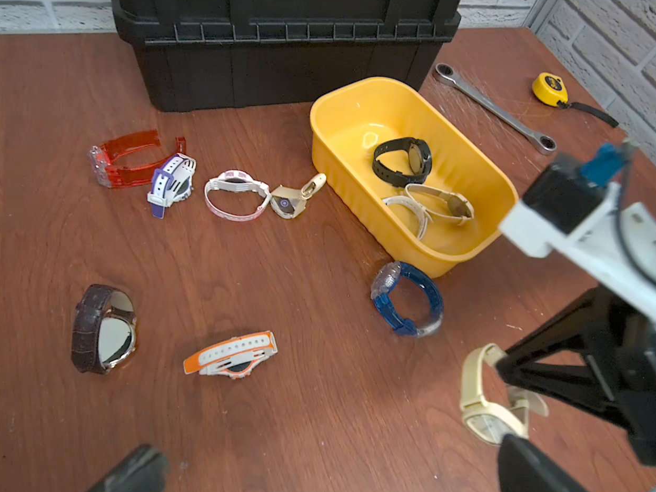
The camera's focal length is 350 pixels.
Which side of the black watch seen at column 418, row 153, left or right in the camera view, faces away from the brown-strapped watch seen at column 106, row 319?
right
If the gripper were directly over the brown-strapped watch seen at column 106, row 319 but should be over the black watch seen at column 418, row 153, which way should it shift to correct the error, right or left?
right
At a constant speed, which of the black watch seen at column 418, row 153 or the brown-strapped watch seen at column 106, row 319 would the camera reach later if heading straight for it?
the black watch
